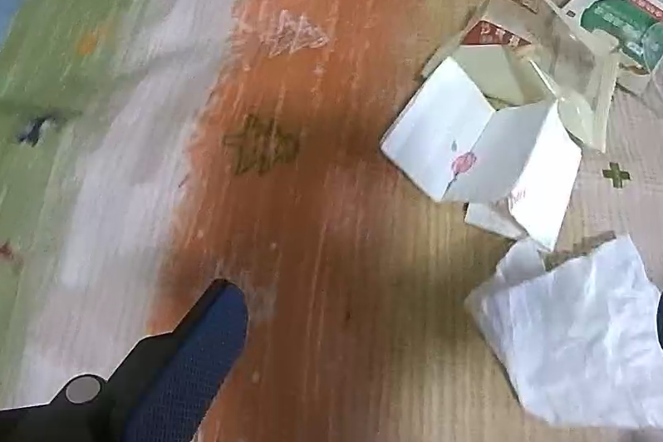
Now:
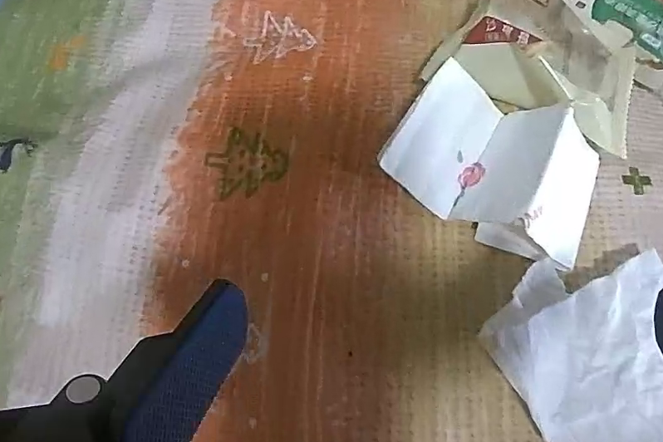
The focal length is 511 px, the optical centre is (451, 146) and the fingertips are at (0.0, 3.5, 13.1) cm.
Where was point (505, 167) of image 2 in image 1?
[495, 157]
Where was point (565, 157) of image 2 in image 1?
[547, 149]
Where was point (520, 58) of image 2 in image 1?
[511, 59]
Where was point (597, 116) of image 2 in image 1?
[579, 113]
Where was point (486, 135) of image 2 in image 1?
[479, 128]
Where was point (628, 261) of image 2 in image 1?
[603, 244]
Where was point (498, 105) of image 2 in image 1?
[491, 101]
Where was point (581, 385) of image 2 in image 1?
[557, 354]
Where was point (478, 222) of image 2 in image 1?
[468, 203]
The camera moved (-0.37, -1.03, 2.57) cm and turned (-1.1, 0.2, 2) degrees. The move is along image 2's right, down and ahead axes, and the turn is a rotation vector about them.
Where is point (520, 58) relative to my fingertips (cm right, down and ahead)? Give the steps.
Same point in image 1: (511, 59)
Lens distortion: small
Without the rotation = (511, 59) rotated by (1.1, -0.2, -2) degrees = (506, 47)
Shift in x = 506 - 520 = -14 px
Pixels from centre = 506 - 451 = 55 px
Depth = (focal length · move right - pixels from centre · move ahead) / shift = (511 · (-0.37) - 55 · 2.57) / (-14) = (-189.07 - 141.35) / (-14) = -330.42 / (-14) = 23.6 cm
Right of the camera = (x - centre x) · depth / focal length = (520 - 451) · 23.6 / 511 = 3.2 cm
Down from the camera = (y - centre y) · depth / focal length = (58 - 146) · 23.6 / 511 = -4.1 cm
From the fingertips = (right, down, depth) - fingertips = (3.2, -4.1, 23.6) - (0.0, 3.5, 13.1) = (3.2, -7.6, 10.5) cm
Is that point where the fingertips would close? no
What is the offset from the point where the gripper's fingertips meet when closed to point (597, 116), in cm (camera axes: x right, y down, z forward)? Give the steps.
Same point in image 1: (579, 113)
Lens distortion: too large to triangulate
Depth by eye ≈ 23.0 cm
Right of the camera ≈ 6.8 cm
Down from the camera ≈ -1.4 cm
From the fingertips = (right, down, depth) - fingertips = (6.8, -1.4, 23.0) - (0.0, 3.5, 13.1) = (6.8, -4.9, 9.9) cm
Is that point where the fingertips would close? no
